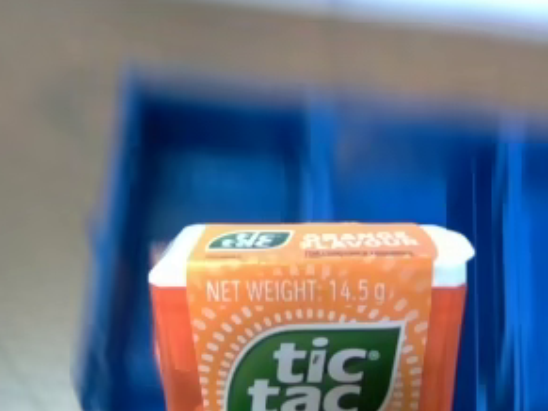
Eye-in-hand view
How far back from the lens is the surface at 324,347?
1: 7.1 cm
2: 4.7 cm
1
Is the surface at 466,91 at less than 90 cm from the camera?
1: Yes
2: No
1
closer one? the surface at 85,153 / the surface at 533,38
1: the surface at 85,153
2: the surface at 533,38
1
